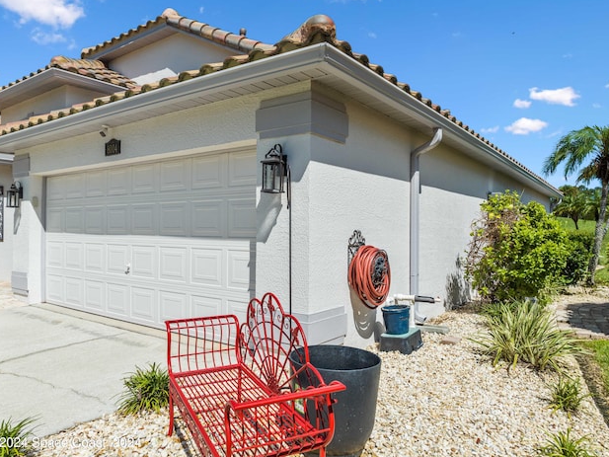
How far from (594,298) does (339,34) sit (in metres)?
9.55

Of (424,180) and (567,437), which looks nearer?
(567,437)

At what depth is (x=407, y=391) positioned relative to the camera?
13.3 ft

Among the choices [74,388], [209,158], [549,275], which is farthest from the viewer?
[549,275]

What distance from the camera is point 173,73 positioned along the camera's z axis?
7927 millimetres

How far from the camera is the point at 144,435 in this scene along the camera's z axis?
3.17 m

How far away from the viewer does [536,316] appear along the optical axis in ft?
16.8

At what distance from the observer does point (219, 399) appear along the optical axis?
3.22 metres

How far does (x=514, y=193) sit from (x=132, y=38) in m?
8.25

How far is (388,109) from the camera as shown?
541cm

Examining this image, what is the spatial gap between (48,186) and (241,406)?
8.13 m

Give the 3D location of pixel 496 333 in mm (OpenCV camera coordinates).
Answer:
(2341, 1272, 5061)

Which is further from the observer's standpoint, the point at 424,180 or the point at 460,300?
the point at 460,300

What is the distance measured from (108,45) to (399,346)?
8.59 m

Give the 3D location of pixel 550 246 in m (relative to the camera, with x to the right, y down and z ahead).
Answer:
(4.07, 0.29, 6.88)

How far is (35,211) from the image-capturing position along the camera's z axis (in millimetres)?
8305

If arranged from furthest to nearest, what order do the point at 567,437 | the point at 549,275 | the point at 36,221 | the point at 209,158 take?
1. the point at 36,221
2. the point at 549,275
3. the point at 209,158
4. the point at 567,437

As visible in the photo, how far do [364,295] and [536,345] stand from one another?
78.8 inches

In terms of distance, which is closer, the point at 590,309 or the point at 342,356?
the point at 342,356

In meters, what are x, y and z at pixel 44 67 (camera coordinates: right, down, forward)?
(-4.96, -3.07, 7.92)

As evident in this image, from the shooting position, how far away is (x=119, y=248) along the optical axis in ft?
22.9

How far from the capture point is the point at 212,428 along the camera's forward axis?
9.43 feet

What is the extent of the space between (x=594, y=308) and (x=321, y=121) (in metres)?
7.76
